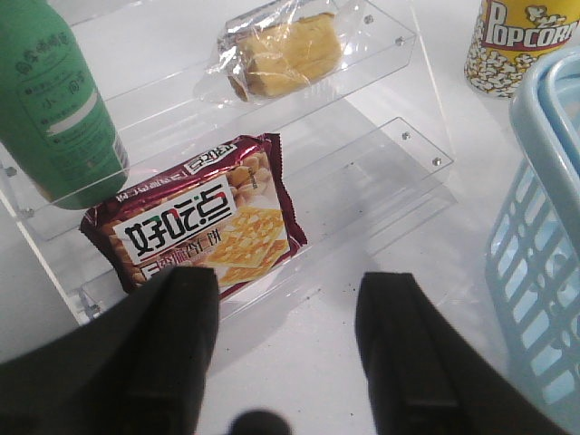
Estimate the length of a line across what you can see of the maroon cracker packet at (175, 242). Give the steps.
Physical size ≈ 13.8 cm
Endpoints: (116, 271), (286, 190)
Size in pixels = sqrt((286 - 116)^2 + (271 - 190)^2) = 188 px
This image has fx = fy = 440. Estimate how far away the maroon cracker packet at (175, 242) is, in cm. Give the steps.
Depth = focal length * physical size / size in pixels = 440 * 13.8 / 188 = 32.3 cm
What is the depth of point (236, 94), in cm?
36.1
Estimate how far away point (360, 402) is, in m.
0.335
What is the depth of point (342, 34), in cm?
35.1
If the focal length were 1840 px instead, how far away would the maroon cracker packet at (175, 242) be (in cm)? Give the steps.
Depth = focal length * physical size / size in pixels = 1840 * 13.8 / 188 = 135.1 cm
